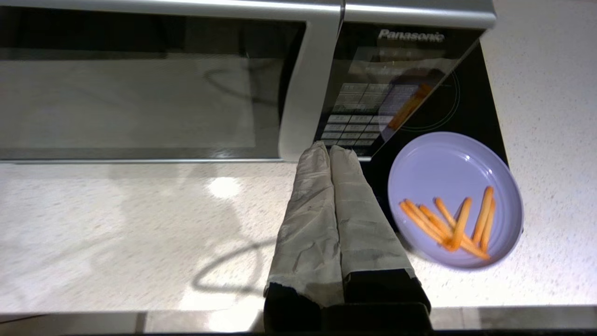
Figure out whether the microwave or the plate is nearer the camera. The microwave.
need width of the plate 0.20 metres.
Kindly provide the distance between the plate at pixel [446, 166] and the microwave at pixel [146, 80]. 0.42 metres.
